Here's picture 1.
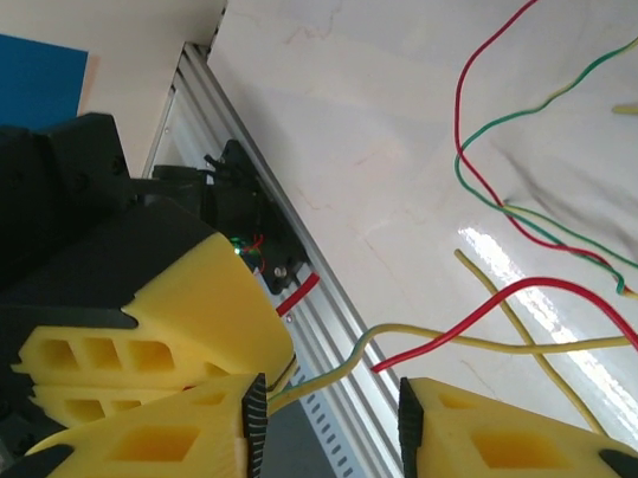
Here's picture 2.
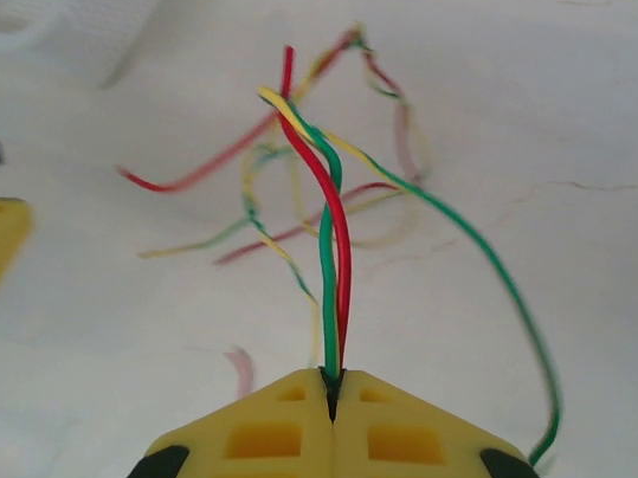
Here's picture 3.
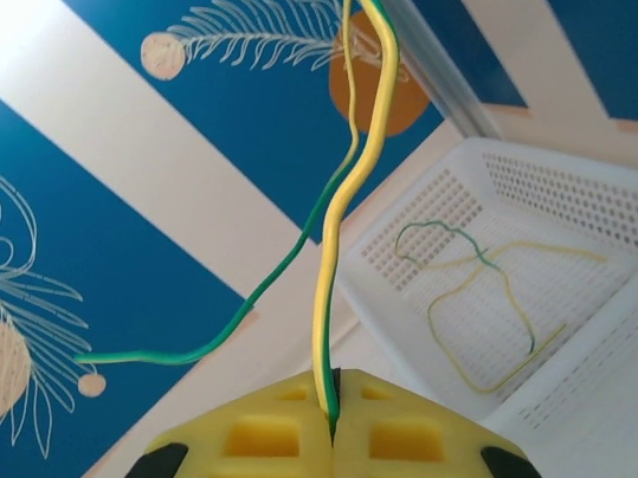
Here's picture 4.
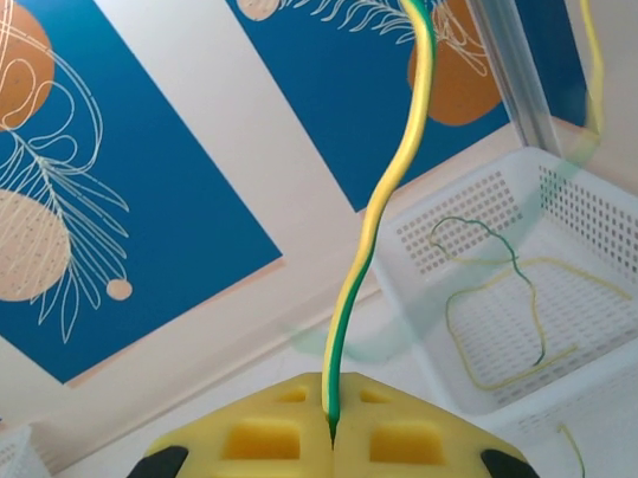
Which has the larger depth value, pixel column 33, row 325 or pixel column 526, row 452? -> pixel column 33, row 325
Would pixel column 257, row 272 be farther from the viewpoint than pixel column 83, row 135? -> yes
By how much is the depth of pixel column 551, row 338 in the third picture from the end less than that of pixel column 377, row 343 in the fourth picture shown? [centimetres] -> 34.4
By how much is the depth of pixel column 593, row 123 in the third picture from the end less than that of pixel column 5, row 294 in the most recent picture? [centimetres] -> 32.4
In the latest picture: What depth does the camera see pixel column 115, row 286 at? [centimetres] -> 67.5
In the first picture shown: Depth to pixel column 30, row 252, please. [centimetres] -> 13.2
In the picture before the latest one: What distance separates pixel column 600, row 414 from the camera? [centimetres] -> 37.7
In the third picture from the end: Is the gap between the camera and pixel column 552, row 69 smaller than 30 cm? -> no
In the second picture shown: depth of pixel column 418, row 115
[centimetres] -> 36.7
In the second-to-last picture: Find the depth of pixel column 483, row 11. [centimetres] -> 43.9
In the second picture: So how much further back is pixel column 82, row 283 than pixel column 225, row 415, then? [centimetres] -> 30.1
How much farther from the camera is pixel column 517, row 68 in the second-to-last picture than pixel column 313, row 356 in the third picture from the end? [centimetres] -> 15.2
